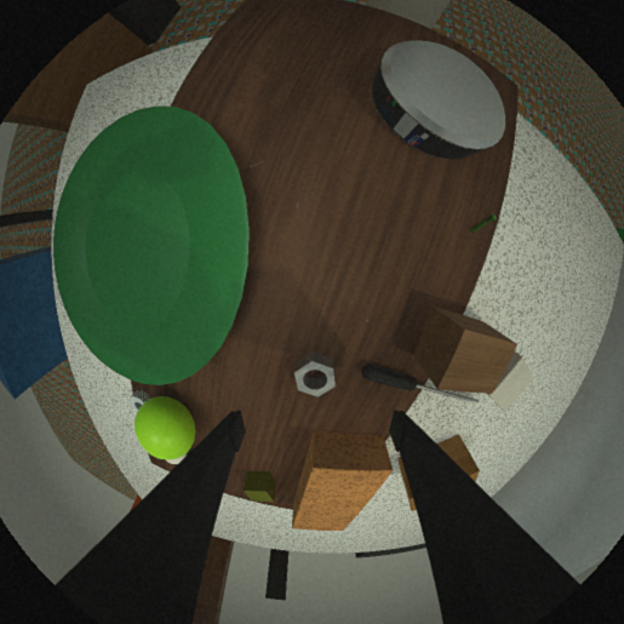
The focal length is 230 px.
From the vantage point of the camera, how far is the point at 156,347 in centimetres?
15.0

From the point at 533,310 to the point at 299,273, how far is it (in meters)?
0.213

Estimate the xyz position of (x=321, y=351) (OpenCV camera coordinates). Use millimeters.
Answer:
(7, 28, 158)

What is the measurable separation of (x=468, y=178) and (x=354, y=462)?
0.741 ft

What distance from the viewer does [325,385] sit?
151 millimetres

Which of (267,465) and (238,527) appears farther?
(238,527)

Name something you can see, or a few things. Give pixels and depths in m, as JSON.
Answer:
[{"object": "screwdriver", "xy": [402, 381], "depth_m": 0.152}, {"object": "box", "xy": [338, 479], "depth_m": 0.148}, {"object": "block", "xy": [462, 353], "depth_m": 0.109}, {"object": "bolt", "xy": [484, 223], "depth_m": 0.121}, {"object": "ball", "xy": [165, 428], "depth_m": 0.136}, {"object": "nut", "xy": [314, 383], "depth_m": 0.159}]

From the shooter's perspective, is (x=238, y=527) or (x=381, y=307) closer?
(x=381, y=307)

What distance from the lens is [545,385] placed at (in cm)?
17.3

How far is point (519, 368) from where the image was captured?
0.120 metres

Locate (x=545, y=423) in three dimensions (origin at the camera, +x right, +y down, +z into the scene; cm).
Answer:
(36.9, 17.1, 19.9)

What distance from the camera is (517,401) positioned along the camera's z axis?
7.05 inches

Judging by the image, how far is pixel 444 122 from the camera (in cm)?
7.8

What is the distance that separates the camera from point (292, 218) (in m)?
0.131

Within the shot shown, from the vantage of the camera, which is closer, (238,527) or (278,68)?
(278,68)

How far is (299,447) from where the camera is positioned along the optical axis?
0.192m

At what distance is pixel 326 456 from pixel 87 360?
0.279 metres

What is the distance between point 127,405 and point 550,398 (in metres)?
0.542
